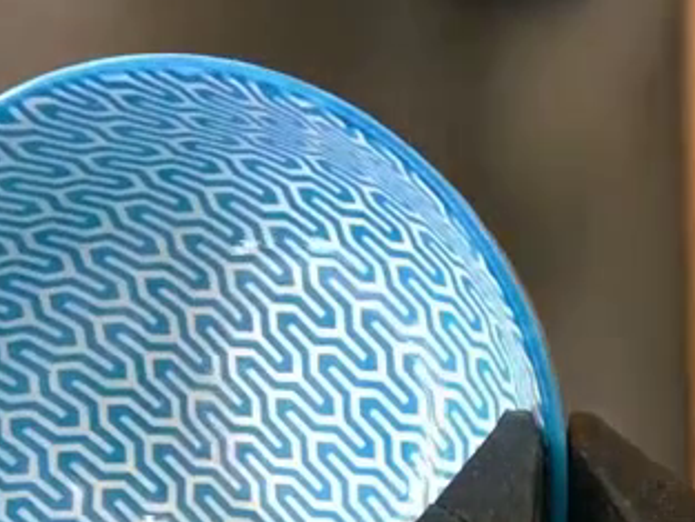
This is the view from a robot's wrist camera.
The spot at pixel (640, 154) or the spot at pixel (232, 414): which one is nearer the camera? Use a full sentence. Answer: The spot at pixel (640, 154) and the spot at pixel (232, 414) differ in depth, and the closer of them is the spot at pixel (232, 414).
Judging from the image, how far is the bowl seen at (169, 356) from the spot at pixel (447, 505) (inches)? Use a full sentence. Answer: The Euclidean distance from the bowl seen at (169, 356) to the spot at pixel (447, 505) measures 3.5 in.
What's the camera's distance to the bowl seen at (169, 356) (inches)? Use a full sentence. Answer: The z-distance from the camera to the bowl seen at (169, 356) is 5.9 in.
